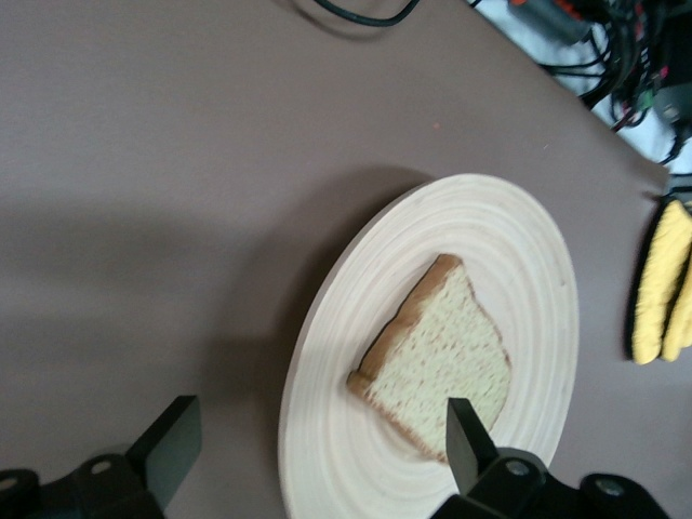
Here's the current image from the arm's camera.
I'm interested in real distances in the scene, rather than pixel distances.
- Point (412, 221) to point (310, 454), how far? A rough figure will do.
- 0.15 metres
- For this image, determine the depth of point (412, 221). A rough figure will do.
- 0.26 metres
- I'm trying to figure out if point (242, 71) or point (45, 183) is closer to the camera. Which?
- point (45, 183)
